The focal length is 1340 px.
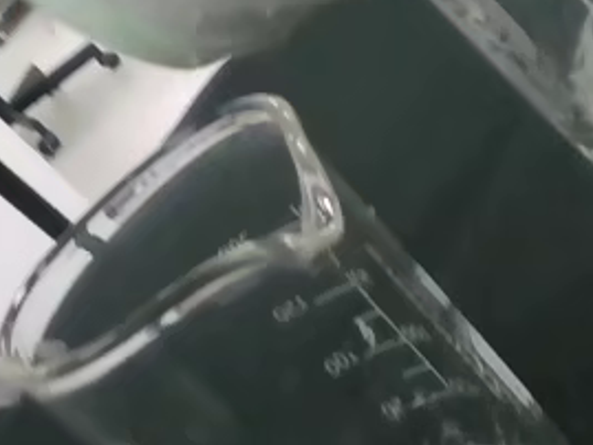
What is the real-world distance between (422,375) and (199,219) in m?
0.057

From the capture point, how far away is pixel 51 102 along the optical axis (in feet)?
10.149

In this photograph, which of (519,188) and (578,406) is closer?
(578,406)

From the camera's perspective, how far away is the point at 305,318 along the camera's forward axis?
22.1 cm

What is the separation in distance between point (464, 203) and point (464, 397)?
0.150m

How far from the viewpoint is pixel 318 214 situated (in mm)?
217

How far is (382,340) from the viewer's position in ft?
0.757

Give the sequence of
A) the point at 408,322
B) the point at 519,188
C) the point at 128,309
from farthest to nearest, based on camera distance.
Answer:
the point at 519,188 → the point at 128,309 → the point at 408,322

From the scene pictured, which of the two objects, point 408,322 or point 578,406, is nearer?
point 408,322

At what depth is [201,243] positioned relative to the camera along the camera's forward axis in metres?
0.265

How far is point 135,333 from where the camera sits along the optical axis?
0.704 ft

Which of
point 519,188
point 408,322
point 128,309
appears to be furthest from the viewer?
point 519,188

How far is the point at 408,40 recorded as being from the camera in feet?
1.685

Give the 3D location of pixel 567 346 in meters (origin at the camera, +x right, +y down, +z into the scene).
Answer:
(0.061, 0.028, 0.298)

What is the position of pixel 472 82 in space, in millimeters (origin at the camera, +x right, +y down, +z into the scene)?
(58, -46, 444)

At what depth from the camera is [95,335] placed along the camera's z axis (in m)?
0.256

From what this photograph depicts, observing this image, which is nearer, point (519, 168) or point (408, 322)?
point (408, 322)

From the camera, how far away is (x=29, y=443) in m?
0.467

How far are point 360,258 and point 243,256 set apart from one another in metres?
0.022

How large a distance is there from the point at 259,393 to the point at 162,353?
19 mm

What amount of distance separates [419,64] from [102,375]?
292mm

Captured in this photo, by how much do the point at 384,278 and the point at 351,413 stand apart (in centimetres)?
2.4

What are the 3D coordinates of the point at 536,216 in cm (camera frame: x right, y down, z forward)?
(6.3, -0.2, 35.1)
